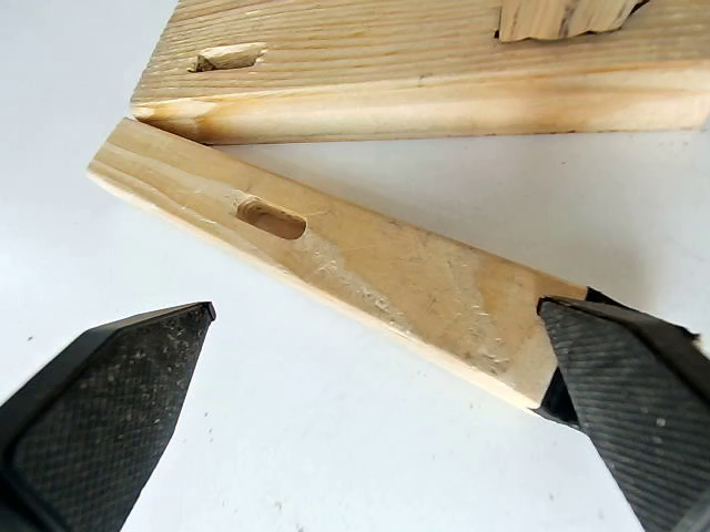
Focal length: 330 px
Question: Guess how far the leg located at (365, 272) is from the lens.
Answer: 115 mm

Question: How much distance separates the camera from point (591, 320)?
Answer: 73 mm

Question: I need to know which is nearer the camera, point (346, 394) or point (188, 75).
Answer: point (346, 394)

